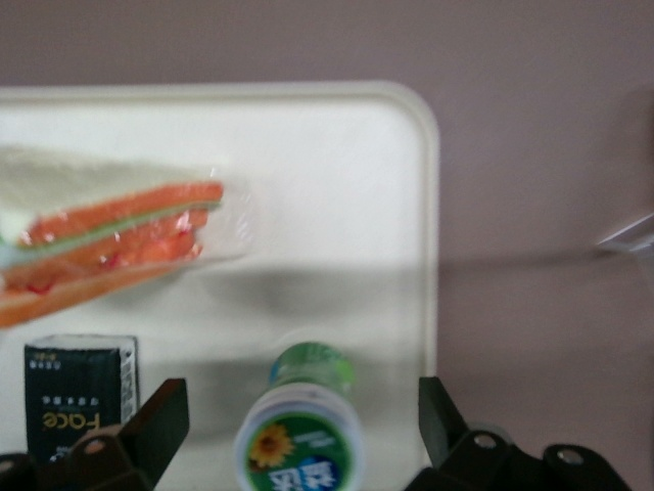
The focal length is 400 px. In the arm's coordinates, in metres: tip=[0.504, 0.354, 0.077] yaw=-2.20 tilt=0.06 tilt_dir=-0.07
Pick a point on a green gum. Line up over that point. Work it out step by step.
Green gum: at (305, 430)
Where the gripper would land: (321, 321)
Error right in the picture: about -0.002 m
Error up in the picture: about -0.023 m
Picture right, in the arm's axes = (cos(yaw), sin(yaw)) = (cos(-2.20), sin(-2.20)) = (-0.589, -0.808)
Picture up, in the arm's axes = (-sin(yaw), cos(yaw)) = (0.808, -0.589)
Move = error right * picture right + error up * picture up = -0.002 * (-0.589, -0.808) + (-0.023) * (0.808, -0.589) = (-0.017, 0.015) m
New position = tip + move = (0.504, 0.354) + (-0.017, 0.015) = (0.487, 0.369) m
Distance to move = sqrt((-0.017)^2 + 0.015^2) = 0.023 m
Already lined up (within 0.02 m)? 0.023 >= 0.02, so no
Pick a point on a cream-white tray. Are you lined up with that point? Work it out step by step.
Cream-white tray: at (338, 183)
Where the gripper would land: (321, 321)
Error right in the picture: about 0.013 m
Error up in the picture: about 0.085 m
Picture right, in the arm's axes = (cos(yaw), sin(yaw)) = (cos(-2.20), sin(-2.20)) = (-0.589, -0.808)
Picture up, in the arm's axes = (-sin(yaw), cos(yaw)) = (0.808, -0.589)
Move = error right * picture right + error up * picture up = 0.013 * (-0.589, -0.808) + 0.085 * (0.808, -0.589) = (0.061, -0.061) m
New position = tip + move = (0.504, 0.354) + (0.061, -0.061) = (0.565, 0.293) m
Distance to move = sqrt(0.061^2 + (-0.061)^2) = 0.086 m
Lined up (within 0.02 m)? 0.086 >= 0.02, so no
